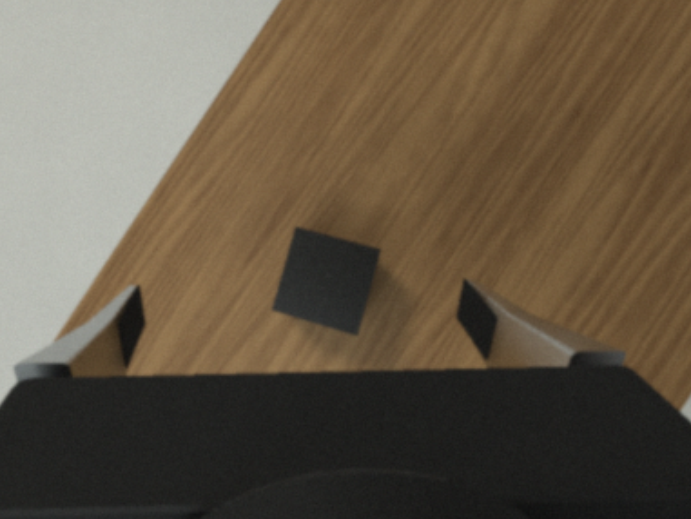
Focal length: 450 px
Question: Find the depth of pixel (606, 6). Answer in inches.
Answer: Approx. 11.8 in

Question: Find the depth of the cube @ (327, 280). Answer in inches.
Answer: Approx. 9.3 in

Question: Find the depth of pixel (129, 11). Answer in inches.
Answer: Approx. 11.5 in

Question: Find the depth of pixel (352, 251). Answer in inches.
Answer: Approx. 9.4 in

Question: Find the depth of pixel (503, 51). Answer in inches.
Answer: Approx. 11.6 in

